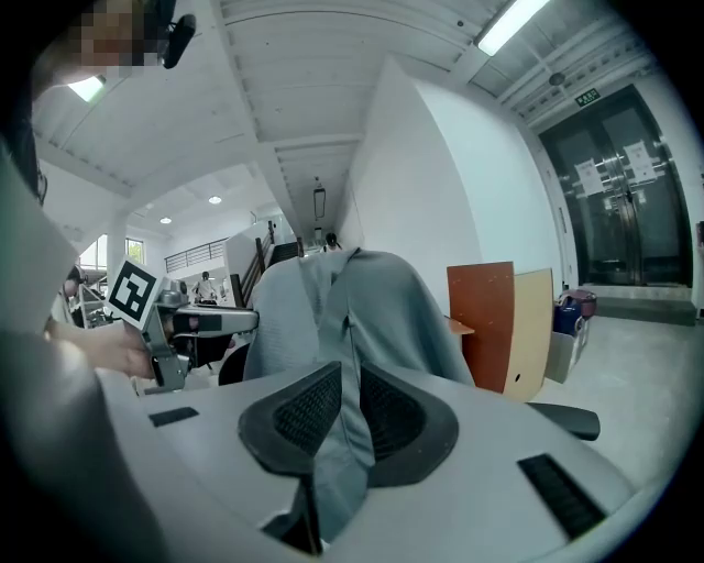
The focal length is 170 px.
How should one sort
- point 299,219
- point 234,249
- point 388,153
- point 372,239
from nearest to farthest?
point 388,153 → point 372,239 → point 234,249 → point 299,219

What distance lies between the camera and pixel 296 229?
4.731 m

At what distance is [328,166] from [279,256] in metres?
4.713

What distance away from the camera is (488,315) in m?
0.699

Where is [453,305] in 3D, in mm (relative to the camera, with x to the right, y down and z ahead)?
(677, 164, 970)

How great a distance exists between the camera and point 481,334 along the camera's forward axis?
2.457 ft

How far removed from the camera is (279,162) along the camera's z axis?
2030 millimetres

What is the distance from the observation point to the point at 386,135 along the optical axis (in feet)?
4.094

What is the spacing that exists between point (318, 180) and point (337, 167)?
46.3 cm

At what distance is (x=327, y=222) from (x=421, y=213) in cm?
451.5

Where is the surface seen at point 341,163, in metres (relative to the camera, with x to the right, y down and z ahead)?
(-0.134, -1.935, 2.415)

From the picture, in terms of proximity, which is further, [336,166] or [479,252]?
[336,166]

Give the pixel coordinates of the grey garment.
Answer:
(380, 304)

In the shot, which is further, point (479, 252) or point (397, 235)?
point (397, 235)

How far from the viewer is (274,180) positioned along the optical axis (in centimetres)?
219.3

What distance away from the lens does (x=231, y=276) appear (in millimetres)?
3146

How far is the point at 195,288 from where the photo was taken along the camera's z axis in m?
3.350

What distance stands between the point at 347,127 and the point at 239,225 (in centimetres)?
776.0
